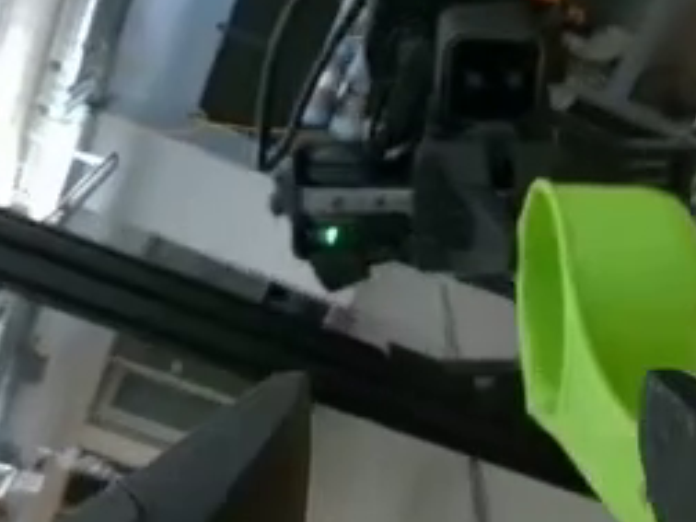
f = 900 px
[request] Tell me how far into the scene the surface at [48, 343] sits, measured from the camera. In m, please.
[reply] Approximately 4.56 m
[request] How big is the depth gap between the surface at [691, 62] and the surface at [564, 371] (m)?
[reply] Approximately 2.72 m
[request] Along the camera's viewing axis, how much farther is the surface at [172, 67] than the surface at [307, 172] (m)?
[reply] Approximately 4.37 m
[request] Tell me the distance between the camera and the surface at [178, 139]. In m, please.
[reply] Approximately 4.86 m
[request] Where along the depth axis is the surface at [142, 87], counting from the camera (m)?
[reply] Approximately 4.87 m
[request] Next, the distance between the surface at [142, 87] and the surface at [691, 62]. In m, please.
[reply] Approximately 2.96 m
